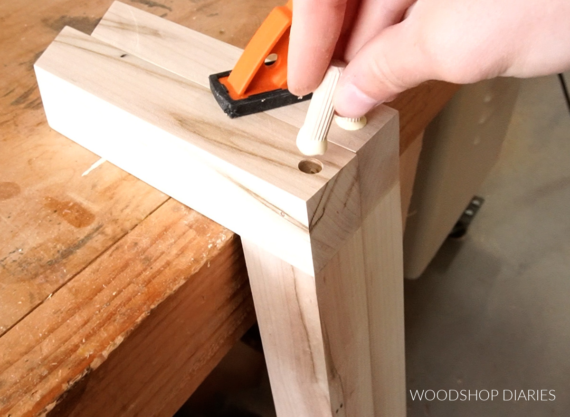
Of the spot at pixel column 64, row 59 and the fluted wooden dowel plug at column 319, row 114, the shallower in depth is the fluted wooden dowel plug at column 319, row 114.
In this image, the depth of the black rubber clamp pad at column 251, row 100 is roughly 32.8 cm.
Of the spot at pixel column 118, row 334 and the spot at pixel column 153, row 68, the shallower in depth is the spot at pixel column 118, row 334.
